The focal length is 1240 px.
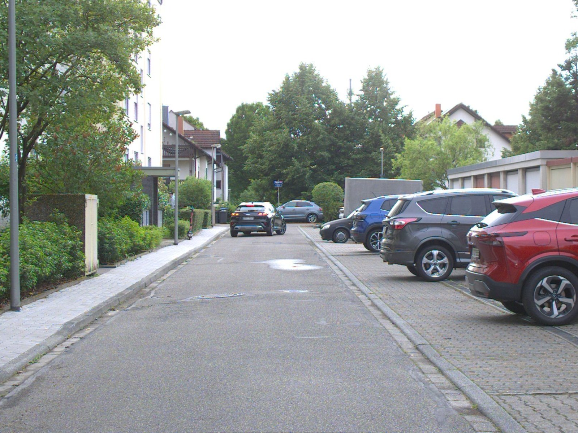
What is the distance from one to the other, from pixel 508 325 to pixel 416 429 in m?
6.98

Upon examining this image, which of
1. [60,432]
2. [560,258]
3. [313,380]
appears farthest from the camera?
[560,258]

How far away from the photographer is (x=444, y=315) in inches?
637

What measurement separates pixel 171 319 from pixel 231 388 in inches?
239

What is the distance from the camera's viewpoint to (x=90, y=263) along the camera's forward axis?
21.7 m

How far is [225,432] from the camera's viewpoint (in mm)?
7935

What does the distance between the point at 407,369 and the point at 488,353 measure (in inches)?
62.7

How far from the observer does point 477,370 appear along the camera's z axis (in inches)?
432

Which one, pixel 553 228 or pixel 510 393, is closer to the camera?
pixel 510 393

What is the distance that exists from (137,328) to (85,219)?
325 inches

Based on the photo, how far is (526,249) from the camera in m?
14.6

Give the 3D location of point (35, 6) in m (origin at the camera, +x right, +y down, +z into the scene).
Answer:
(-3.89, -3.20, 18.90)

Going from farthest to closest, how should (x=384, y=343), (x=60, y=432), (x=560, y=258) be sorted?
(x=560, y=258), (x=384, y=343), (x=60, y=432)

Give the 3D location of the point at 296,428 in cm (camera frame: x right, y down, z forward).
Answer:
(5, 138, 814)

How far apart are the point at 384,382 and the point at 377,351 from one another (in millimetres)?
1864

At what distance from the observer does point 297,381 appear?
10.2m

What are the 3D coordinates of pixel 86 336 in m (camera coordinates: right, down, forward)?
(-2.29, 1.36, 14.01)

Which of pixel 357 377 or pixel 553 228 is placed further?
pixel 553 228

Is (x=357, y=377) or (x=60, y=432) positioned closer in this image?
(x=60, y=432)

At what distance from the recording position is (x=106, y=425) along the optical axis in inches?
326

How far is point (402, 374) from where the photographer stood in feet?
35.4

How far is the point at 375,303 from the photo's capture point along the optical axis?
18.1 meters

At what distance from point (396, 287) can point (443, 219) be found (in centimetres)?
244
